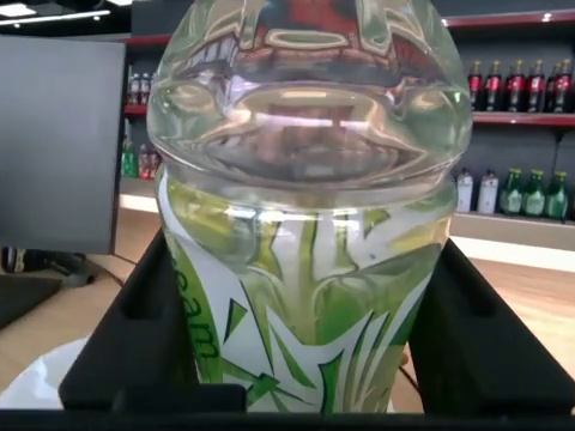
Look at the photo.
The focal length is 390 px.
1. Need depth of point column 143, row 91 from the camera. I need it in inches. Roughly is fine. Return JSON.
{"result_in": 80}
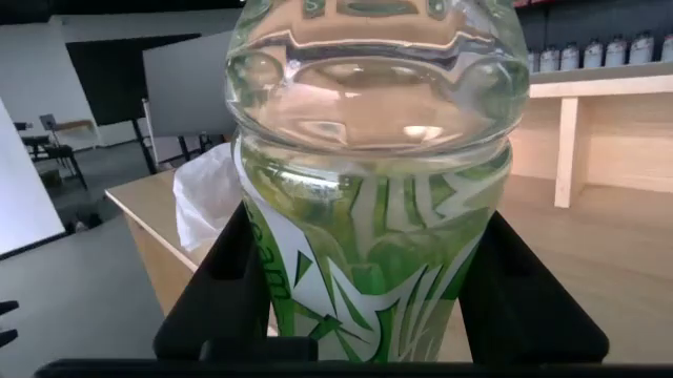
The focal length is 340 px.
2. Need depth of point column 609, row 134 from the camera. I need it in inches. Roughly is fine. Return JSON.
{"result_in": 19}
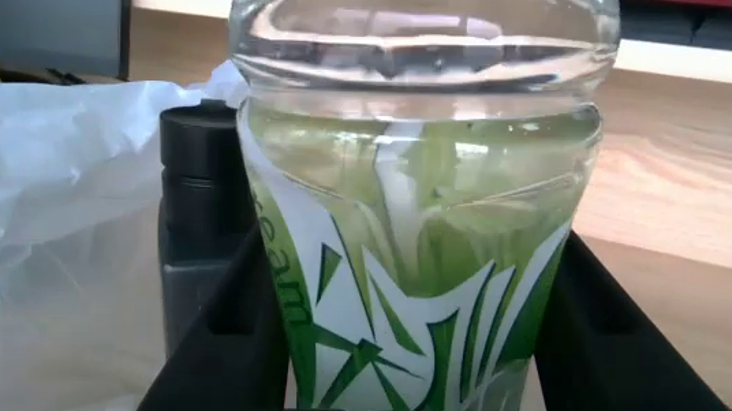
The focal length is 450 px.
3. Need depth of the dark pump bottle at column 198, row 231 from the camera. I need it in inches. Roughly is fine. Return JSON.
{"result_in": 6}
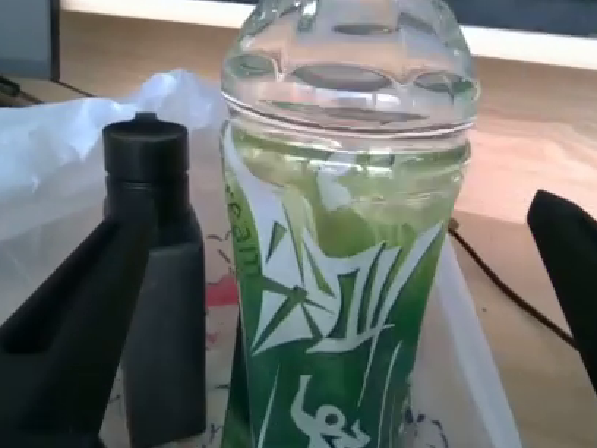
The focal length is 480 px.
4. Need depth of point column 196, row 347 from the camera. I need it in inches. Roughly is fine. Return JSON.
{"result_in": 8}
